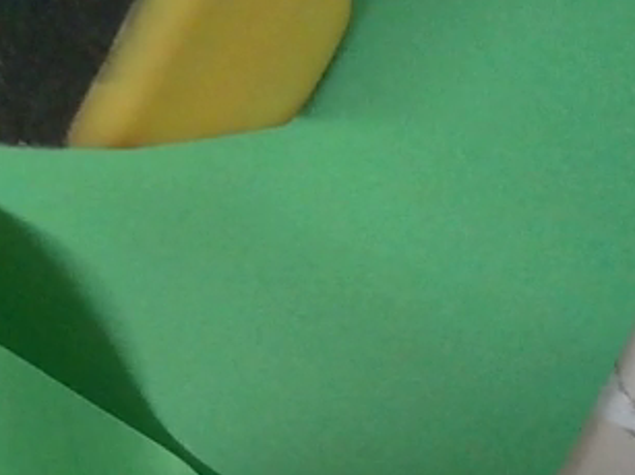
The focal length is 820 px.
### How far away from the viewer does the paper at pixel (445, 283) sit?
about 3.6 inches

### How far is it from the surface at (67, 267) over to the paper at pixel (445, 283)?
about 1.9 inches

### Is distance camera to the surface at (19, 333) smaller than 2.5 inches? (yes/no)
no

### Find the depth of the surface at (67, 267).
about 4.1 inches

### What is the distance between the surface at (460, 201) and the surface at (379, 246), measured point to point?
about 0.4 inches

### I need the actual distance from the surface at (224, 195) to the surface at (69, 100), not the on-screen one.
about 1.6 inches

